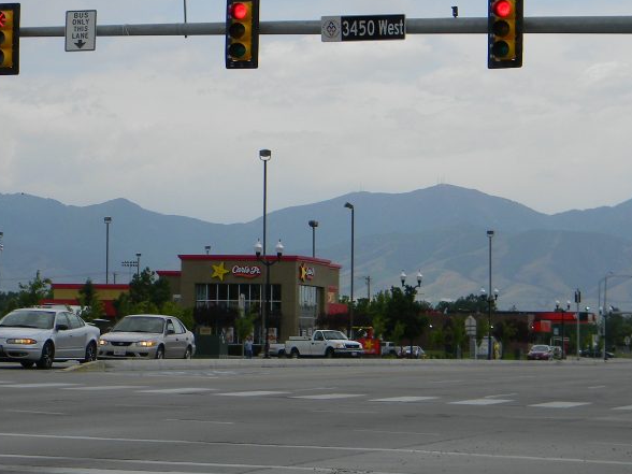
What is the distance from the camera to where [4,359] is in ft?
113

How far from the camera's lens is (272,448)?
14643mm

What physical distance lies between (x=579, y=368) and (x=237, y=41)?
43.8m

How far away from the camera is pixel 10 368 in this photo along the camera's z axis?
35.7 metres

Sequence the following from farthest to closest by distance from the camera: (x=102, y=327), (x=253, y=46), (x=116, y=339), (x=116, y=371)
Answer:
(x=102, y=327), (x=116, y=339), (x=116, y=371), (x=253, y=46)

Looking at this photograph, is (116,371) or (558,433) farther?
(116,371)

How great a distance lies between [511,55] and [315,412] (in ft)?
20.2

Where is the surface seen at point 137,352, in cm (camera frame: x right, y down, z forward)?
(-539, 347, 4260)

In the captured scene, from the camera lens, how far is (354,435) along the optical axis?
16.7 m

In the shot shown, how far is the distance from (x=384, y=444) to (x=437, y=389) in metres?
14.7

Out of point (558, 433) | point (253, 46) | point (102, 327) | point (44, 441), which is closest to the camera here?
point (44, 441)

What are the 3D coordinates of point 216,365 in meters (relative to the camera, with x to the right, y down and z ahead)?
(-2.88, 3.73, 41.05)

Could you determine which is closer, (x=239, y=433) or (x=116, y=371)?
(x=239, y=433)

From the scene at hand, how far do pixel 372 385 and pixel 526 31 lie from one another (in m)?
11.5

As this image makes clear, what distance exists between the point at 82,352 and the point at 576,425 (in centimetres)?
1991

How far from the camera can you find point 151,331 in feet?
143

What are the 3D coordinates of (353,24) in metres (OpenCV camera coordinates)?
(0.59, -3.41, 22.76)

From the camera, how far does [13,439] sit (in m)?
14.9

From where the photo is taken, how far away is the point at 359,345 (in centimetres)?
7321

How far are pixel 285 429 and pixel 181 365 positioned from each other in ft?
70.6

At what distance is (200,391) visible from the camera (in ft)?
83.8

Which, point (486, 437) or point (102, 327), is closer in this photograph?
point (486, 437)

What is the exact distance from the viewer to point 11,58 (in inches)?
930
